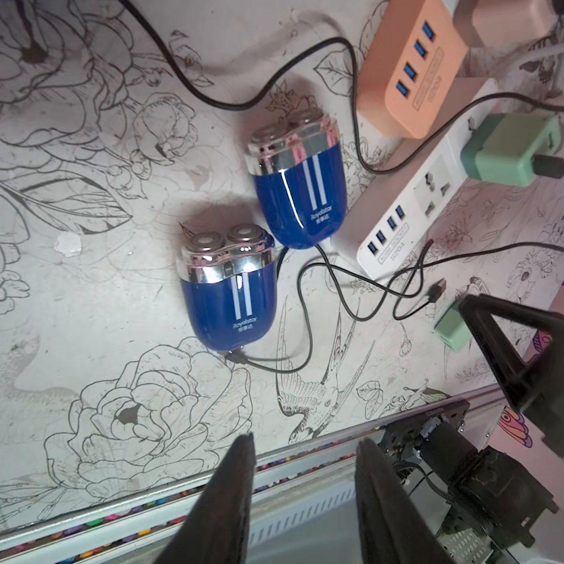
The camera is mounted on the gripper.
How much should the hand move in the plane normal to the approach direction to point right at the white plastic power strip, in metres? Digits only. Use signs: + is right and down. [+0.060, -0.018]
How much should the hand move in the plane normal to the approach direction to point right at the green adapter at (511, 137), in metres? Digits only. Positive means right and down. [+0.140, -0.070]
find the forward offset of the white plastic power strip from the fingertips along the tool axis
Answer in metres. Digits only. 0.163
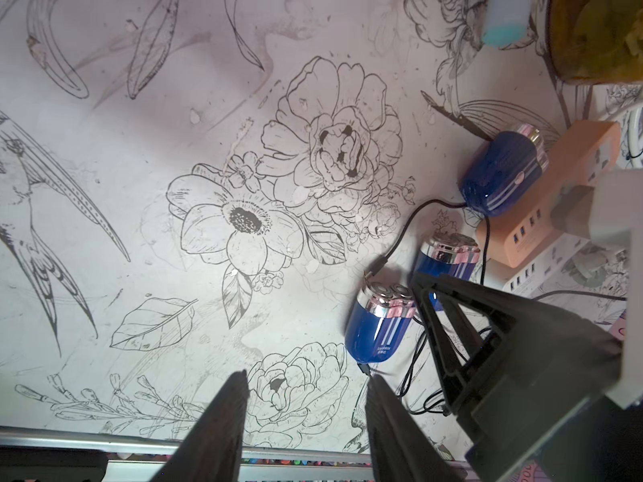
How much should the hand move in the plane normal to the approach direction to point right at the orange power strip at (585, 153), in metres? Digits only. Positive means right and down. [+0.265, -0.038]
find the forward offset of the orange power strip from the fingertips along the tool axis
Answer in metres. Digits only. 0.202
